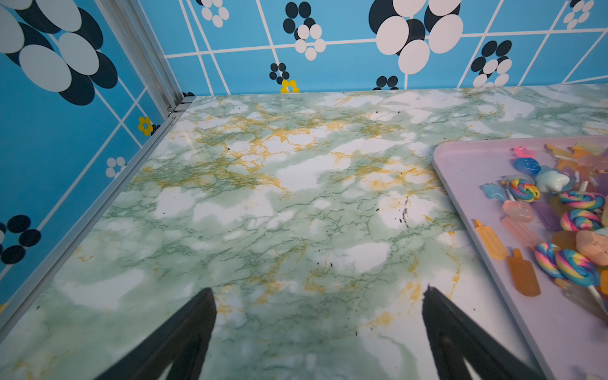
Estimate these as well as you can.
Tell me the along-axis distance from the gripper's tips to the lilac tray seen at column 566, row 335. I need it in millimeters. 22 mm.
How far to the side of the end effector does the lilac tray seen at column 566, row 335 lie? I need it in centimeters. Right: 17.4 cm.
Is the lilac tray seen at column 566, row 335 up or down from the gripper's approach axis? Down.
